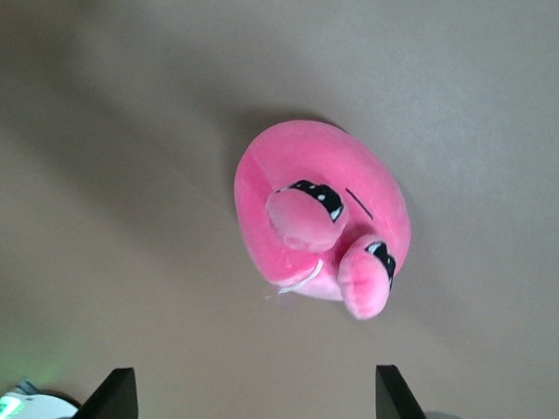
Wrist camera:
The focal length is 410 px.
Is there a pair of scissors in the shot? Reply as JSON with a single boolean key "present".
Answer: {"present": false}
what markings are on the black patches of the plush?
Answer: small white dots
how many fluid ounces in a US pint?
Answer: There are 16 US fluid ounces in a US pint.
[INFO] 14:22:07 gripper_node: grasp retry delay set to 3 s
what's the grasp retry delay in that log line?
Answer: 3 s
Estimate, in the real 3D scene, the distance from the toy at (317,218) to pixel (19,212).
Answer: 0.448 metres
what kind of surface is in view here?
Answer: plain greyish-beige surface
